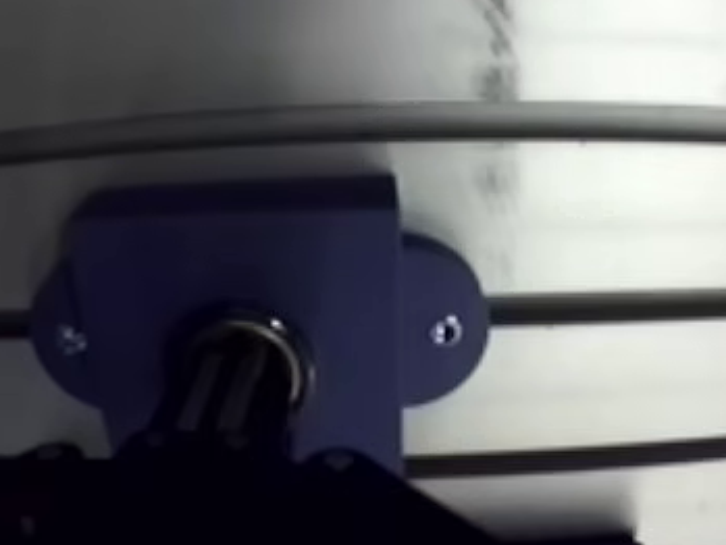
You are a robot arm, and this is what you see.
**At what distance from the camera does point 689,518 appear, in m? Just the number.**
0.235

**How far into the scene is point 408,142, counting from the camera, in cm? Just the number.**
18.7

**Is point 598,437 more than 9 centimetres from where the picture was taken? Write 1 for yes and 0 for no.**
1

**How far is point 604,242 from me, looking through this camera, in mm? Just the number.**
196

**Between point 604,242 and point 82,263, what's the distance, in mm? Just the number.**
127

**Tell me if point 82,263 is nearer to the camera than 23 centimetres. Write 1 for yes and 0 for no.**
1

